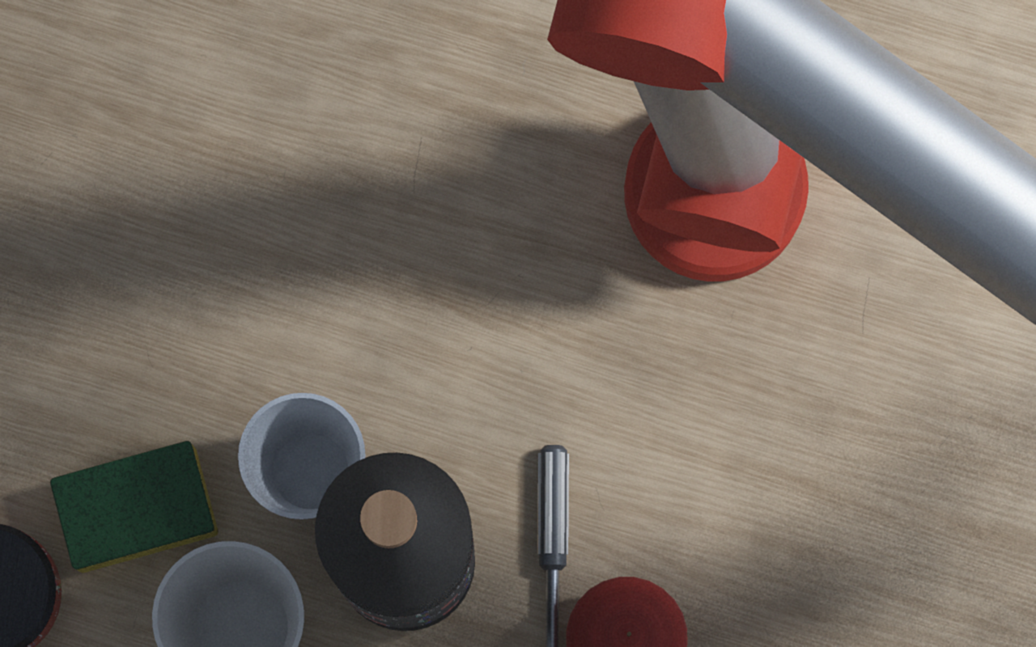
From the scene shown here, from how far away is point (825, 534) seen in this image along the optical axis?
206.7 centimetres

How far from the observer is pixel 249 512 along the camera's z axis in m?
2.068

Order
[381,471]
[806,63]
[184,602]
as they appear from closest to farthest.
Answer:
[806,63], [381,471], [184,602]

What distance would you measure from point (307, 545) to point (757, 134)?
424 mm

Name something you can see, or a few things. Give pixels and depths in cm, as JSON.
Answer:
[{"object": "cup", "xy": [297, 452], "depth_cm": 206.9}, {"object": "sponge", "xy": [133, 506], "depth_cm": 203.1}]

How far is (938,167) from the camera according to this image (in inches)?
62.54

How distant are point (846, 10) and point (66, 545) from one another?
605 millimetres

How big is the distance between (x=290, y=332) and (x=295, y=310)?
0.049ft

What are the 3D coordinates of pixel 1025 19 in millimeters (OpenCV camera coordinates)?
(328, -197, 2117)

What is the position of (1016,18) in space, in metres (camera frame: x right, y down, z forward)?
(0.322, -0.198, 2.117)

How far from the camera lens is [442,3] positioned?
211.7 cm

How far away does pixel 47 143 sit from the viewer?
2102 millimetres

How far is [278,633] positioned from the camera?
2.052 metres

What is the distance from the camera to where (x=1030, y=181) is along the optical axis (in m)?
1.602

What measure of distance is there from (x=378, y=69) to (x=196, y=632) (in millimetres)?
380

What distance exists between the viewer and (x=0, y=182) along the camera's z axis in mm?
2098

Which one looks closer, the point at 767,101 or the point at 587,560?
the point at 767,101

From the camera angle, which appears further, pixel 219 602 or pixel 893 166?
pixel 219 602
